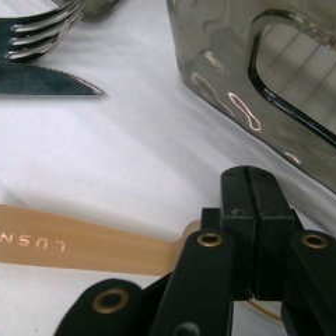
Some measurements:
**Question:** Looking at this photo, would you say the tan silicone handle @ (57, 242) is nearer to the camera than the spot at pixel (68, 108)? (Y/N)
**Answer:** Y.

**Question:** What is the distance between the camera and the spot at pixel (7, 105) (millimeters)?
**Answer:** The spot at pixel (7, 105) sits about 130mm away.

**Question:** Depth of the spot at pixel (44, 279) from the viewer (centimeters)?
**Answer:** 11.1cm, roughly.

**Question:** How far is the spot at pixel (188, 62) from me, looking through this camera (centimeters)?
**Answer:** The camera is 10.6cm from the spot at pixel (188, 62).

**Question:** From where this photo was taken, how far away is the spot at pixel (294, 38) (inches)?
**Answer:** 4.9in or so.

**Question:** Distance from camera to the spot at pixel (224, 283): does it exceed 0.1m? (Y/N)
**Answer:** N.

